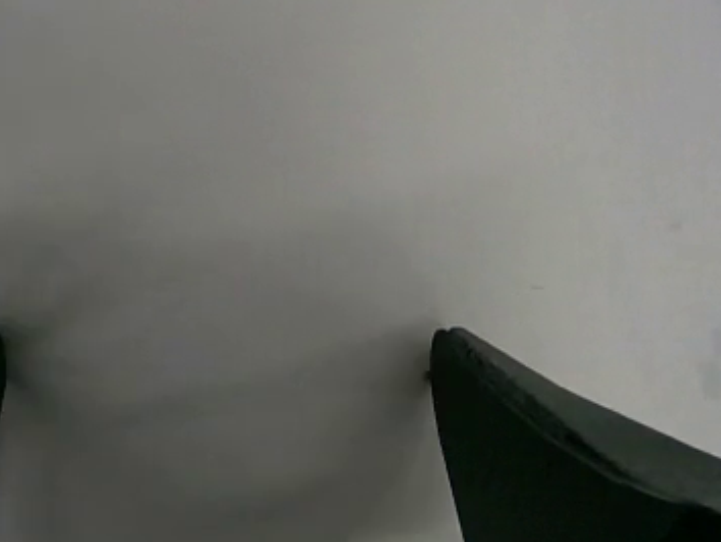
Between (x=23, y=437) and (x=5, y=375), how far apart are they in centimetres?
1.3

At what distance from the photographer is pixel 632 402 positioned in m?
0.183

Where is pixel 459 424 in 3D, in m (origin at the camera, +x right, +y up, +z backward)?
(0.016, -0.025, -0.136)

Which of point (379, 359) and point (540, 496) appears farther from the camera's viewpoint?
point (379, 359)

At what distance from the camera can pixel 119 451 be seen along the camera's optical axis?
15.4 cm

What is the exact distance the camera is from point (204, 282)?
152mm

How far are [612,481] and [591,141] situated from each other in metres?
0.112

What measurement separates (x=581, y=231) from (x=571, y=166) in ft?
0.046

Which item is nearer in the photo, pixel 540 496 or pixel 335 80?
pixel 540 496

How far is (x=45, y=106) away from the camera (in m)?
0.146

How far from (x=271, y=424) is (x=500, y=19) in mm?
96

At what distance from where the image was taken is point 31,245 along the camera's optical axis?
0.144m

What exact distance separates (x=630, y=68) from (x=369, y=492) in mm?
108

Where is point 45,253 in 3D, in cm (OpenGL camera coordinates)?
(-5.9, 0.3, -14.5)

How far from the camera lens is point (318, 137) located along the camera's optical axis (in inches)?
6.25

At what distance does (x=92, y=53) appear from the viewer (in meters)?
0.148

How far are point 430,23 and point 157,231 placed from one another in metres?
0.071

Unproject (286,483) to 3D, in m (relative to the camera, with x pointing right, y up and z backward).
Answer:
(-0.015, -0.043, -0.163)

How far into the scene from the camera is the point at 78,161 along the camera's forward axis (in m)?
0.146

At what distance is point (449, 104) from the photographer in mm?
167
